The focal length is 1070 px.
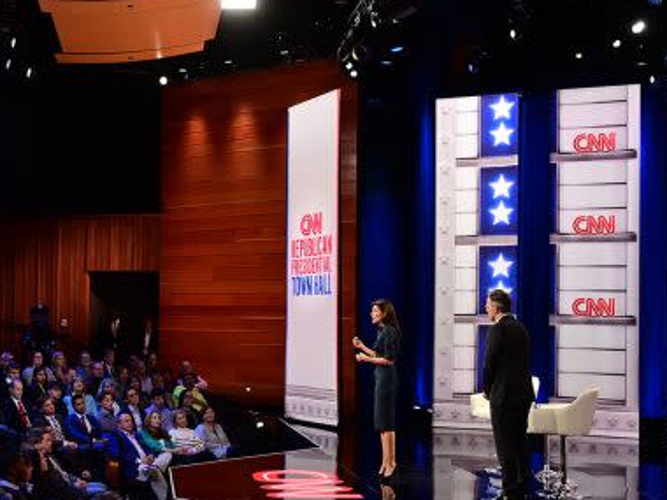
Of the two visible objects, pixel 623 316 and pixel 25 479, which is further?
pixel 623 316

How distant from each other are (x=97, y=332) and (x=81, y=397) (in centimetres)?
655

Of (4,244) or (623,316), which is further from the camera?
(4,244)

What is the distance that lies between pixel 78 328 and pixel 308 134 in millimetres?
6576

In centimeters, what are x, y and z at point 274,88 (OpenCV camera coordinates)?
(-77, -207, 1369)

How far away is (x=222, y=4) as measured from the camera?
12.0 meters

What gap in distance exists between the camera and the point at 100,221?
57.3 ft

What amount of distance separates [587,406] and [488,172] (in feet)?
16.0

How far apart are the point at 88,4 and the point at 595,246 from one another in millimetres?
6106

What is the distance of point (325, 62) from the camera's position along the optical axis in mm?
13167

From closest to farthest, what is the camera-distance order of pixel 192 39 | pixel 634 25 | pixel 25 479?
1. pixel 25 479
2. pixel 634 25
3. pixel 192 39

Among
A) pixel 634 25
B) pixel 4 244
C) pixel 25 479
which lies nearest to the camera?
pixel 25 479

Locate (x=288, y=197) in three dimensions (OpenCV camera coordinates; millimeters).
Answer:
(-579, -663, 13456)

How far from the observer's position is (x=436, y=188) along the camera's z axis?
39.5 ft

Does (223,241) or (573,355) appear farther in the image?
(223,241)

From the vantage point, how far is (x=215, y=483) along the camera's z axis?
838 cm

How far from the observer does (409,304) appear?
12.1 metres

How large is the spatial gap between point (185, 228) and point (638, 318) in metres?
6.20

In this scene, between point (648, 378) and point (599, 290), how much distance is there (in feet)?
3.32

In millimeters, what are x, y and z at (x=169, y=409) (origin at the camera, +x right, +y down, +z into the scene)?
(-1754, 1701, 11204)

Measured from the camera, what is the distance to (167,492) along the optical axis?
332 inches

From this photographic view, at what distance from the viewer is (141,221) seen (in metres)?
17.4

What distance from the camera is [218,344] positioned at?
45.8ft
